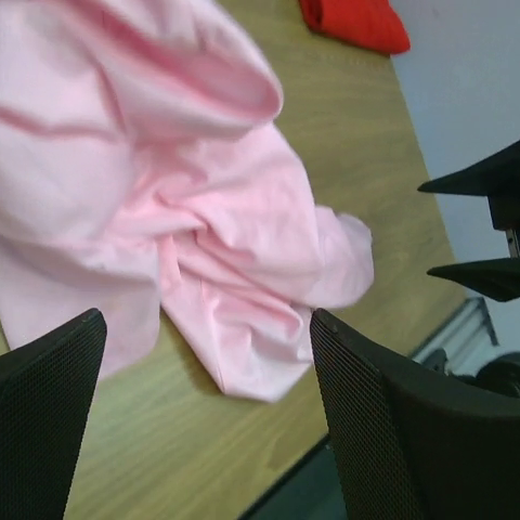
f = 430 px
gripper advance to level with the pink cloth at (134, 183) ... 13.9cm
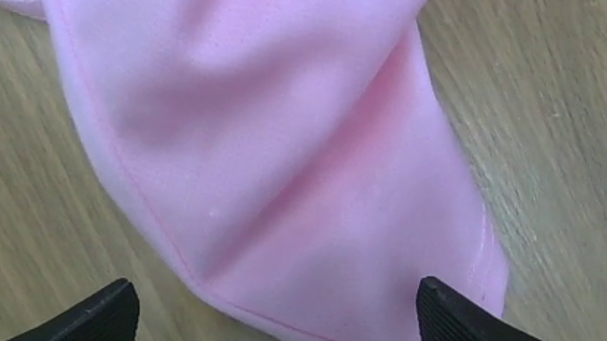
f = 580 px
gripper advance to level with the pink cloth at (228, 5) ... 3.0cm
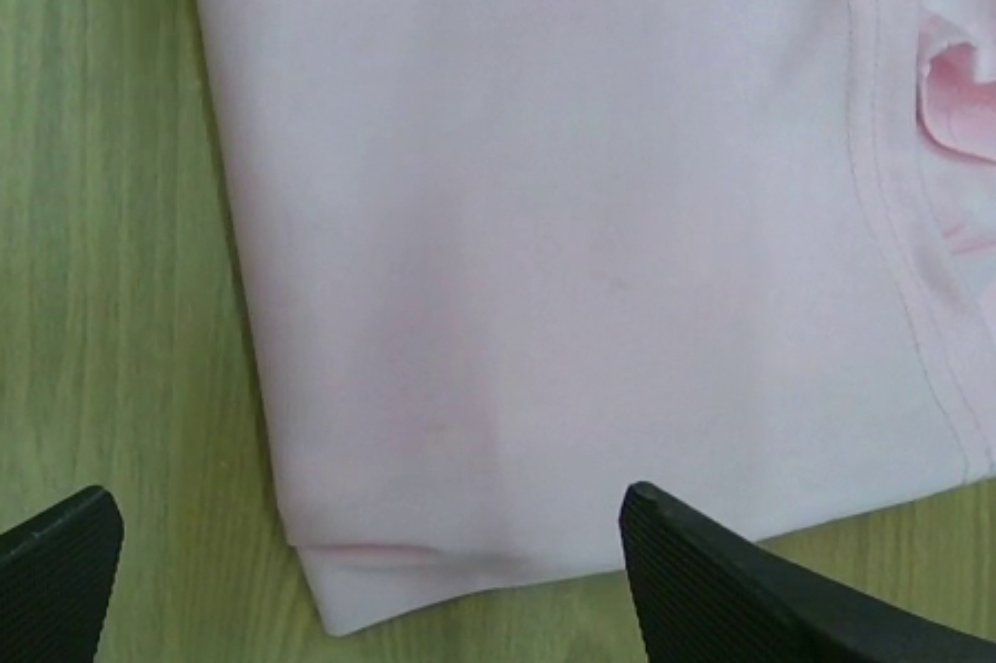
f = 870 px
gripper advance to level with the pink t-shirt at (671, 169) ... 10.4cm
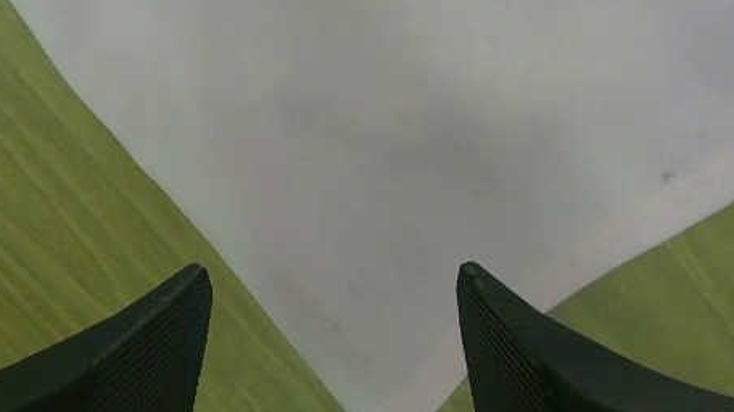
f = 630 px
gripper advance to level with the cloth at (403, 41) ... 8.1cm
